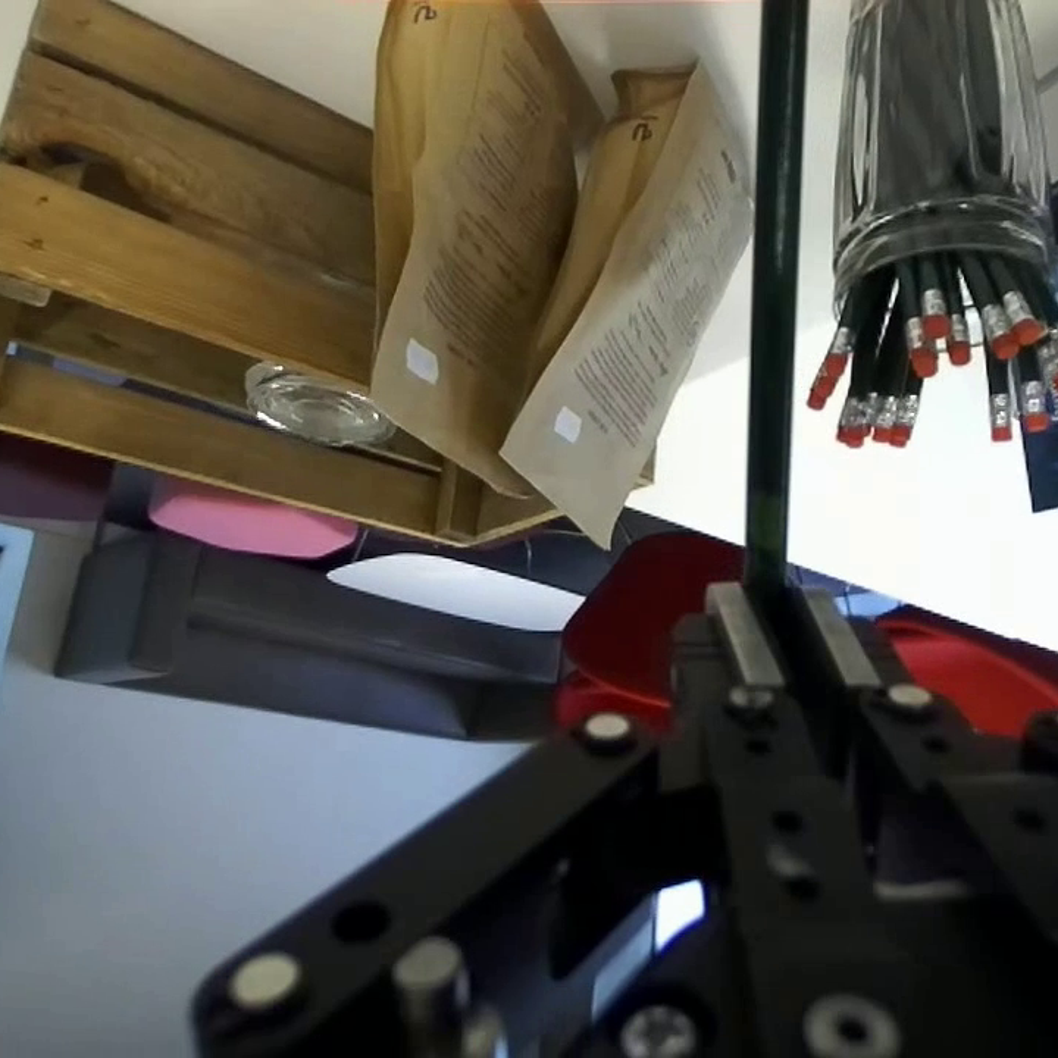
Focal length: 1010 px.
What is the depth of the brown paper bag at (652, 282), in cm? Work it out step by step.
Real size ≈ 20.2 cm
Edges: (552, 501), (727, 121)
Size in pixels = √((727 − 552)² + (501 − 121)²) = 418 px
Distance from the camera = focal length × real size ÷ size in pixels = 1010 × 20.2 ÷ 418 = 48.8 cm
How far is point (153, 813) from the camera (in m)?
4.078
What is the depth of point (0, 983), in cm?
366.0
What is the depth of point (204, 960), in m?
4.092
